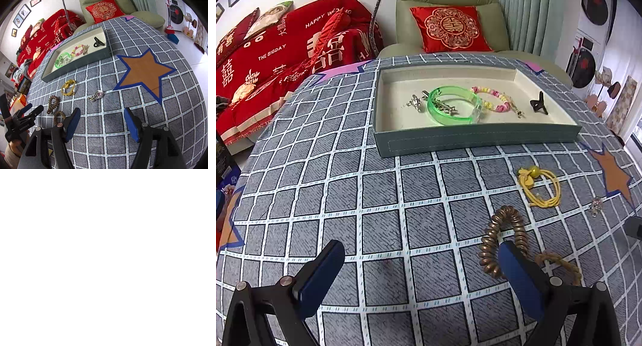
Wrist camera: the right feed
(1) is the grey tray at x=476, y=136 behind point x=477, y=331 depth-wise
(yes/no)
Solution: yes
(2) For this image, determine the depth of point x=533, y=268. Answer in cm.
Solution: 7.1 cm
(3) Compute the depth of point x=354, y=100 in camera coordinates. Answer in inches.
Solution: 11.2 in
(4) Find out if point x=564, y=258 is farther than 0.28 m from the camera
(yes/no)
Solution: no
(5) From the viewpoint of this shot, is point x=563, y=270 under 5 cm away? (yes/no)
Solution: no
